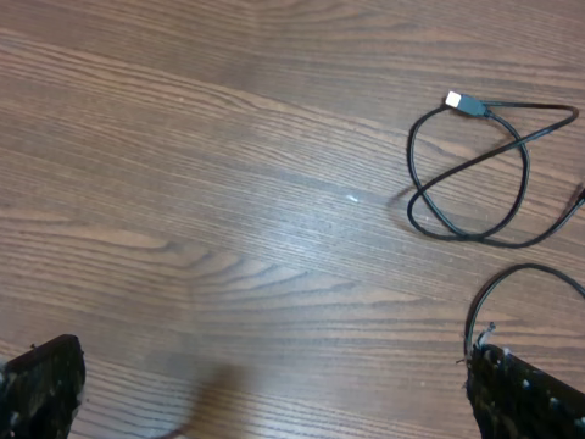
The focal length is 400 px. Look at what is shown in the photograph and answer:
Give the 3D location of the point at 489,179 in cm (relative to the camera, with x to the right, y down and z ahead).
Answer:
(20.5, -4.1, 41.6)

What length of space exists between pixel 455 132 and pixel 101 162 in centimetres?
35.7

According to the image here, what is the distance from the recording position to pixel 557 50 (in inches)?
17.36

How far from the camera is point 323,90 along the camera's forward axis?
405 mm

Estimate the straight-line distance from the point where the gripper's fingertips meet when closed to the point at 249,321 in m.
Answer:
0.288

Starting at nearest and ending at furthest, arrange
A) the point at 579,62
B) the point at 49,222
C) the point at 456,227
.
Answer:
the point at 49,222 < the point at 456,227 < the point at 579,62

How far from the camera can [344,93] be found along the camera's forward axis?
408 mm

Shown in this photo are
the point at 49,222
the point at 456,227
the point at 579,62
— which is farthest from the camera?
the point at 579,62

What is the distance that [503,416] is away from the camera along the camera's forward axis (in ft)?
0.274

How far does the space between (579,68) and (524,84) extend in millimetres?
69

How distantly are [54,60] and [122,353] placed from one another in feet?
0.947

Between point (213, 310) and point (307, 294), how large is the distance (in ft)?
0.296

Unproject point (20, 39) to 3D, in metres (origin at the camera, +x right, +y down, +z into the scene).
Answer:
(-0.266, -0.175, 0.375)

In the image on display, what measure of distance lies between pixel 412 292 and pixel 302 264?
113 millimetres

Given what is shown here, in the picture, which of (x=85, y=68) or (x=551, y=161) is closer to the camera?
(x=85, y=68)

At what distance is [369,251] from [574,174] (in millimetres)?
242

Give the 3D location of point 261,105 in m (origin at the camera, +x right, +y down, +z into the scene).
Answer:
(-0.031, -0.114, 0.396)

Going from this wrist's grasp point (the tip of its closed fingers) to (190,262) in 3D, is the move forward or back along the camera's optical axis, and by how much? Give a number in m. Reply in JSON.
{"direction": "forward", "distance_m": 0.278}

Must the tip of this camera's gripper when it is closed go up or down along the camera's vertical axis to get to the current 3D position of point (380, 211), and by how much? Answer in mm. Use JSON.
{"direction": "up", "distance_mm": 42}

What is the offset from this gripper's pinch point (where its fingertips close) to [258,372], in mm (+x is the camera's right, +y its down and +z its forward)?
(-28, 110, 275)

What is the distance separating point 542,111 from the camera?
43.1cm

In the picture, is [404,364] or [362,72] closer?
[404,364]

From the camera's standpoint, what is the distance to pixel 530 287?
0.410 m

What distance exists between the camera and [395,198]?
0.403m

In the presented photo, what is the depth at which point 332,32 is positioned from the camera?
0.413 meters

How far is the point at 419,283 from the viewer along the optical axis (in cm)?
39.7

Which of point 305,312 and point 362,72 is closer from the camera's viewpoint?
point 305,312
